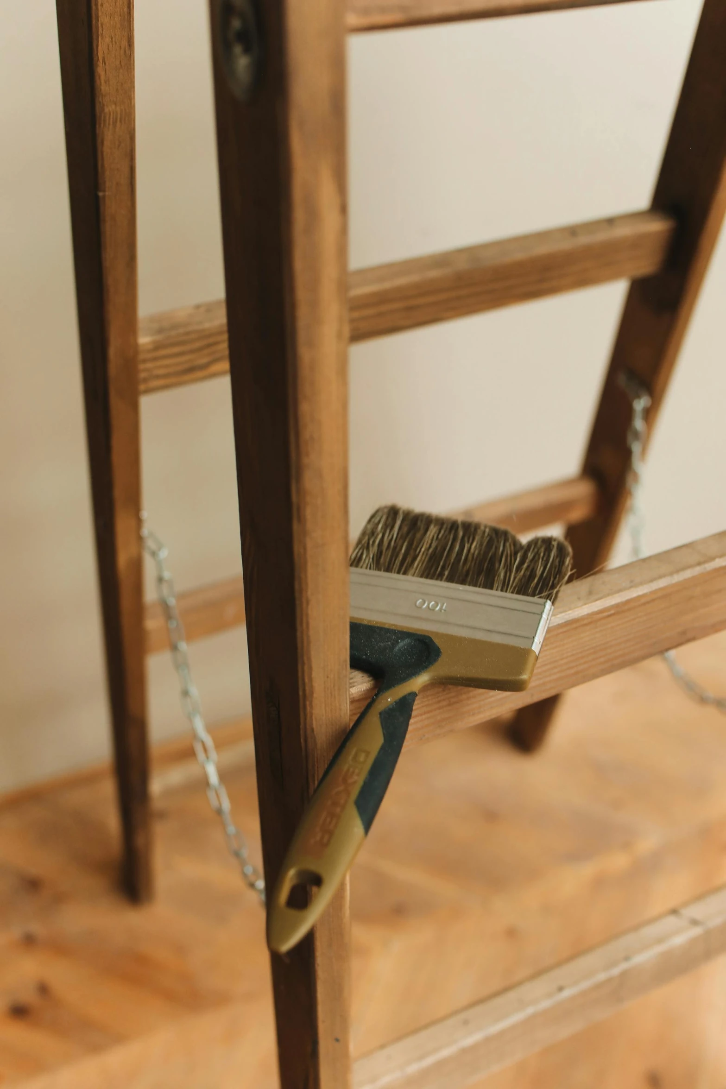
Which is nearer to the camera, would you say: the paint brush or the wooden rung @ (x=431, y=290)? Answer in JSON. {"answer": "paint brush"}
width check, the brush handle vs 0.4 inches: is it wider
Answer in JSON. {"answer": true}
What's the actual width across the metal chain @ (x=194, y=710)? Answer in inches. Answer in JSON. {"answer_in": 0.5}
